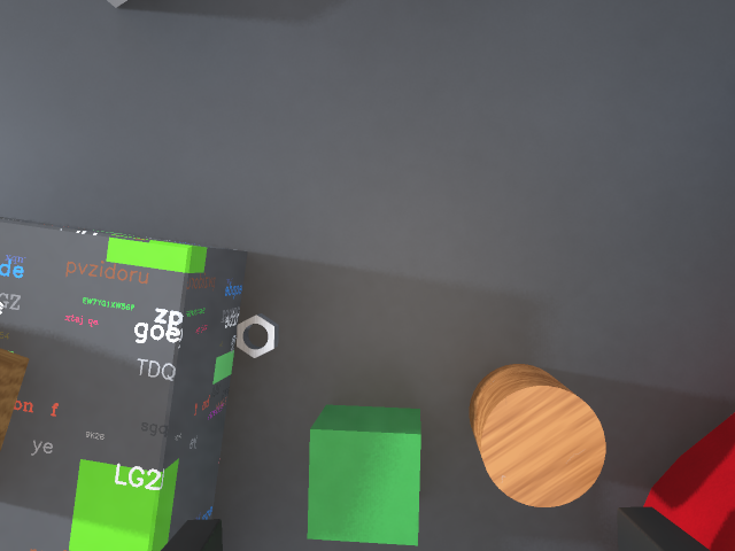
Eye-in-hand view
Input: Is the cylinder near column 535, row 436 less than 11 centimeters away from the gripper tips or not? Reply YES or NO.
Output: YES
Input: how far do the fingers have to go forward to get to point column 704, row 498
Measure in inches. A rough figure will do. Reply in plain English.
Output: Counting only the direction the gripper points, point column 704, row 498 is ahead of the jaw tips by 1 inch.
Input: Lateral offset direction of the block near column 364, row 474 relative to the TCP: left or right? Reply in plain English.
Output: The lateral correction needed for the block near column 364, row 474 is to the left.
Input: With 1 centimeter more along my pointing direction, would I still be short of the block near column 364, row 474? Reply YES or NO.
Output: YES
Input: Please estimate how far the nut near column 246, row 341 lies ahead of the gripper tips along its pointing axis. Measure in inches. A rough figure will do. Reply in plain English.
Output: Along the tool axis, the nut near column 246, row 341 sits beyond the tool tip by 2 inches.
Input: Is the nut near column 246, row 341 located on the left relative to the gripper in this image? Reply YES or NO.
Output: YES
